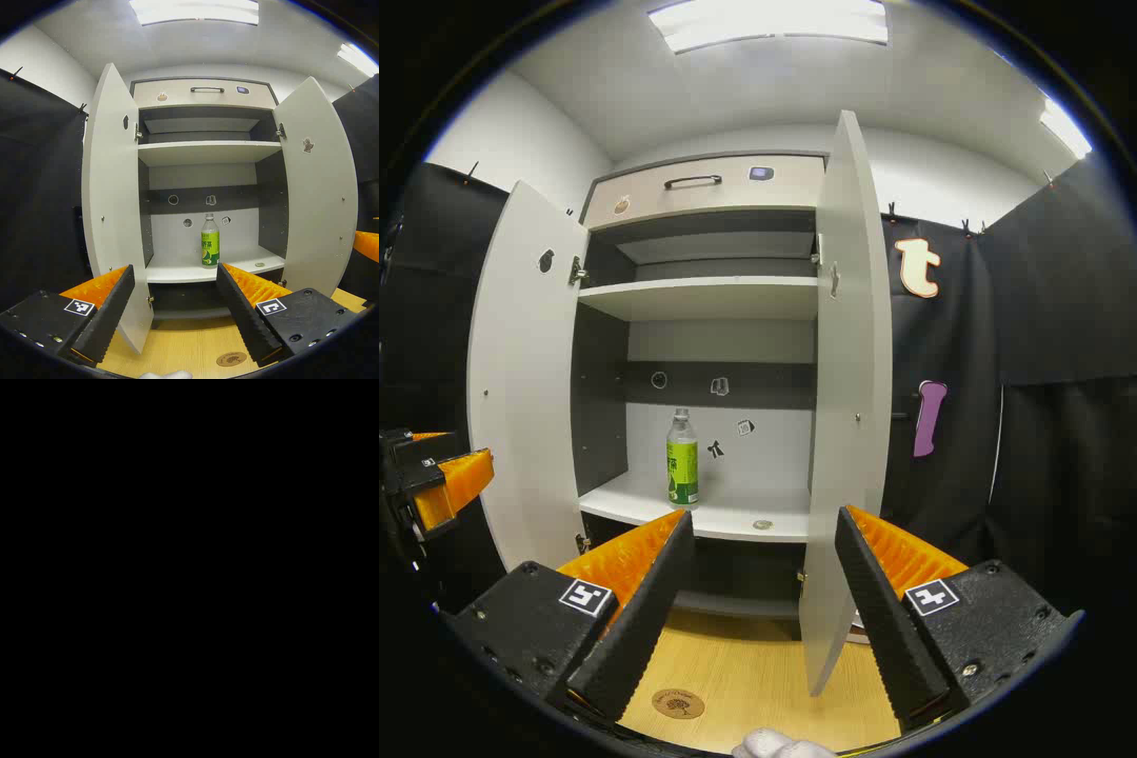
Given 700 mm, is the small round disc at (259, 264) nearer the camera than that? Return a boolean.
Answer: true
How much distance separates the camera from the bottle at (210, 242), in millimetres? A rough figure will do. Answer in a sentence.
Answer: The image puts the bottle at (210, 242) at a depth of 516 mm.
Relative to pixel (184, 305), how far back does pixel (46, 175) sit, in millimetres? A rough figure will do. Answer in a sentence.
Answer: How much farther pixel (46, 175) is than pixel (184, 305) from the camera: 159 mm.
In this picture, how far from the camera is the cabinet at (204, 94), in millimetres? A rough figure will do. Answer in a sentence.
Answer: The cabinet at (204, 94) appears at a camera distance of 482 mm.
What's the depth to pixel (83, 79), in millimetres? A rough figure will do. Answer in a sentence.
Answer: Measured from the camera, pixel (83, 79) is 1183 mm away.
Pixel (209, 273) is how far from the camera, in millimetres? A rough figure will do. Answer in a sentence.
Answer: The image puts pixel (209, 273) at a depth of 484 mm.
